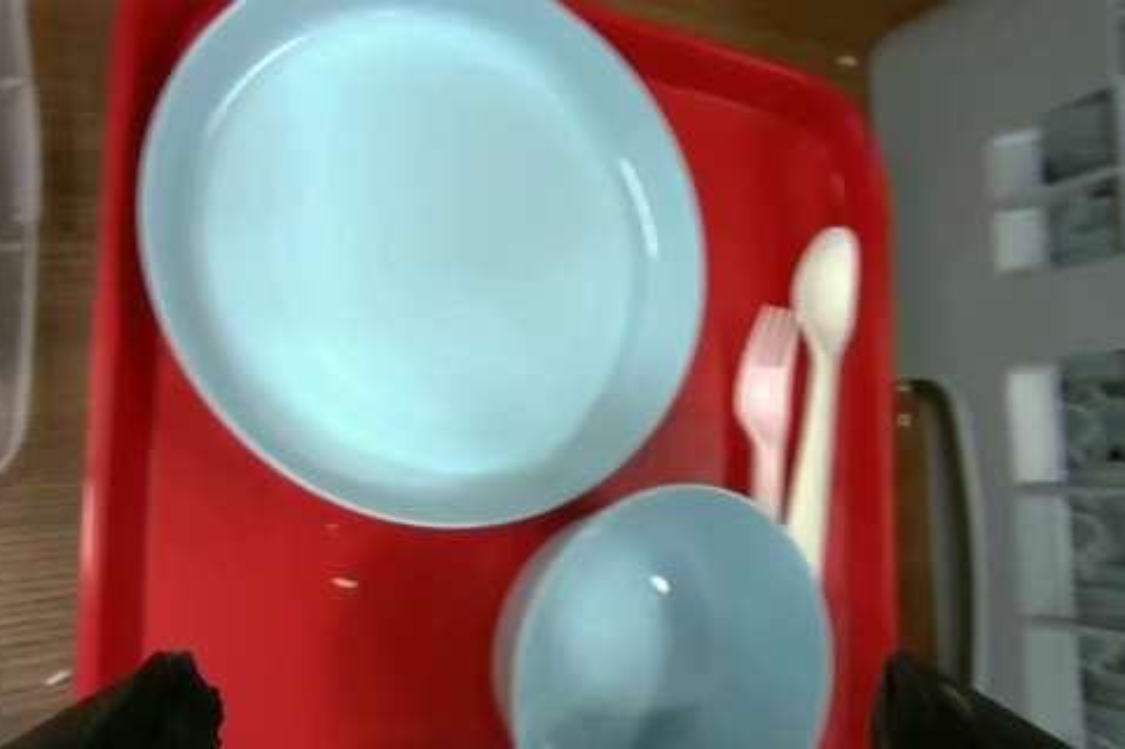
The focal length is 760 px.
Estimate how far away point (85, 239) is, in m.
0.22
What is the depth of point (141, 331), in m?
0.22
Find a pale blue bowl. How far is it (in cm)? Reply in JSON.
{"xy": [663, 644], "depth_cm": 28.6}
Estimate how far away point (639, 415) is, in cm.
27.2
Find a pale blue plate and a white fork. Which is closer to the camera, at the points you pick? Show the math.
Pale blue plate: at (422, 221), depth ≈ 25.6 cm
White fork: at (765, 373), depth ≈ 30.7 cm
Comparison: 25.6 < 30.7
Answer: pale blue plate
